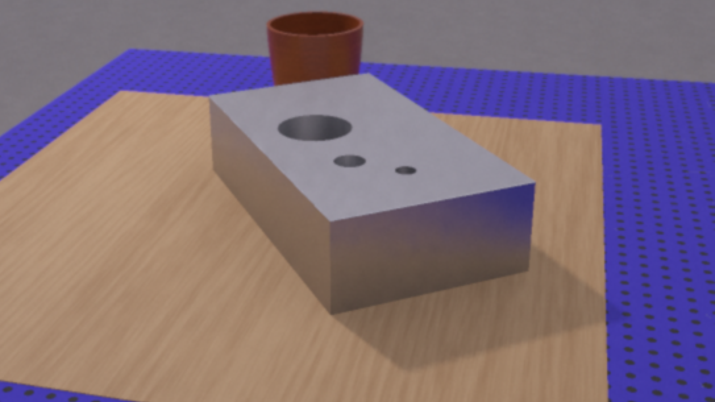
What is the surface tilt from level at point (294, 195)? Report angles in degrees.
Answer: 89
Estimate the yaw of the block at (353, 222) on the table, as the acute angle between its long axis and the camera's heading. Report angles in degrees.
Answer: 25
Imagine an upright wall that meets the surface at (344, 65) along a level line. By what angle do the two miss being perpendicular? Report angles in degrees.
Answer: 84
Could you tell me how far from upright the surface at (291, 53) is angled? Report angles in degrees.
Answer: 4
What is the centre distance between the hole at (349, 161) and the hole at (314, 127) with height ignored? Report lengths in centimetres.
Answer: 5.8
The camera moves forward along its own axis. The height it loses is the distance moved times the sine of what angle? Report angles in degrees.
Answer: 25
